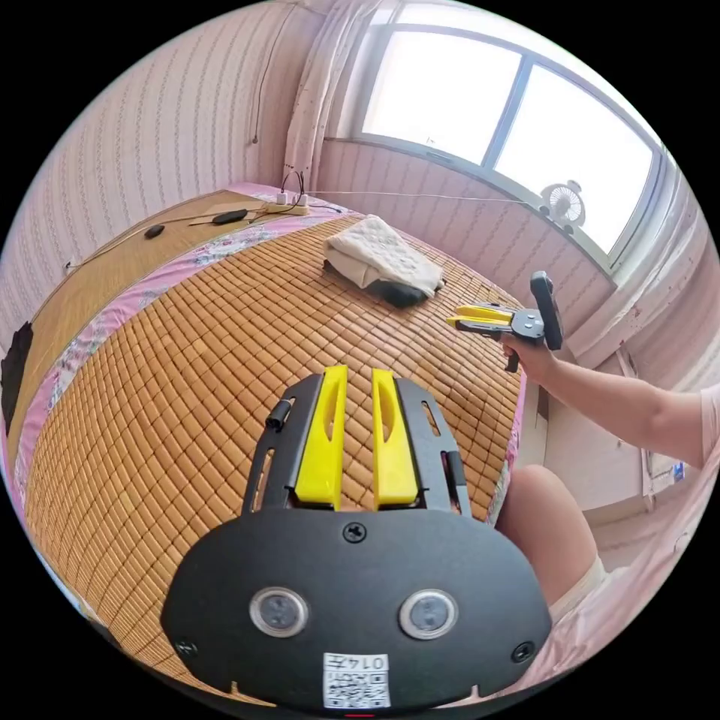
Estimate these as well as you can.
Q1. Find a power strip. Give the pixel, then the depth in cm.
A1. (291,203), 81.0 cm

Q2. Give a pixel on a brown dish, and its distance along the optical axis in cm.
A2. no brown dish in this image

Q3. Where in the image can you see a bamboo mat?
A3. (188,390)

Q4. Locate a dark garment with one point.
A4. (402,293)

